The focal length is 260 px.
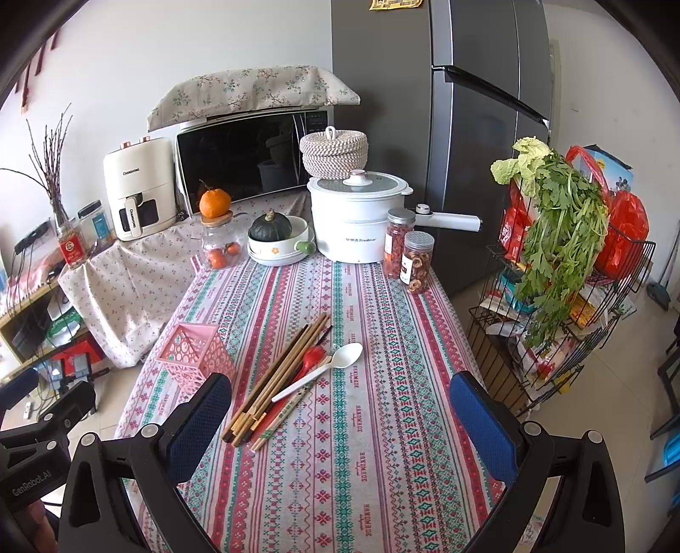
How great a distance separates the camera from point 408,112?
23.52 inches

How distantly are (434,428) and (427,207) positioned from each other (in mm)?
493

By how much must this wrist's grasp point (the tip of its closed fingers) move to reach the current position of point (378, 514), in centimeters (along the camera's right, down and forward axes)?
(3.9, 20.1, 8.6)

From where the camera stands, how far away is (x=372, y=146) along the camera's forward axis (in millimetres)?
794

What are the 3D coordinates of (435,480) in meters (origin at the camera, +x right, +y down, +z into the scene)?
(0.111, 0.214, 0.241)

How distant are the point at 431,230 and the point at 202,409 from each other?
761 millimetres

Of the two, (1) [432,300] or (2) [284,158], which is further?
(2) [284,158]

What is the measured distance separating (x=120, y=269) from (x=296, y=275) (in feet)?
1.897

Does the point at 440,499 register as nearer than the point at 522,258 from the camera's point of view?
Yes

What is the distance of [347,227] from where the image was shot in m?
0.537

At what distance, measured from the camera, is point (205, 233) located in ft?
1.892

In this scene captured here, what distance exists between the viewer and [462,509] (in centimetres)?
20.4

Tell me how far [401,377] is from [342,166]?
0.462 m

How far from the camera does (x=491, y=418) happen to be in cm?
7.1

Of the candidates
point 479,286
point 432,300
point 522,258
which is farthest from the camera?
point 479,286

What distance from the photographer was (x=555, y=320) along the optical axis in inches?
11.48

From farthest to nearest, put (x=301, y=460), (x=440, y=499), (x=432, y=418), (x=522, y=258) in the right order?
(x=522, y=258) > (x=432, y=418) > (x=301, y=460) > (x=440, y=499)

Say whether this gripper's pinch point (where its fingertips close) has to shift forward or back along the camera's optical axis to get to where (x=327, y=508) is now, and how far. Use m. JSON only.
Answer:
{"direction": "forward", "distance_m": 0.096}

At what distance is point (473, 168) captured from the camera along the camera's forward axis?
636 mm

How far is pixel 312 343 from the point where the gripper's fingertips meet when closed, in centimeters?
30.9

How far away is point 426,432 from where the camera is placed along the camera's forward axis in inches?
11.60

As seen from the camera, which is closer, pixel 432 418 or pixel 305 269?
pixel 432 418

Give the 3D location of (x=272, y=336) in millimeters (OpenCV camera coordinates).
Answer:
(-121, 65, 446)

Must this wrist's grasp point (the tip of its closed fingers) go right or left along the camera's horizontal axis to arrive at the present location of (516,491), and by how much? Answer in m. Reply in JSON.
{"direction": "right", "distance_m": 0.042}

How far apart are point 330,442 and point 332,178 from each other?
0.544 metres

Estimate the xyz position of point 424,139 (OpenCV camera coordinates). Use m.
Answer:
(0.229, -0.442, 0.601)

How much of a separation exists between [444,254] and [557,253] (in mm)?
530
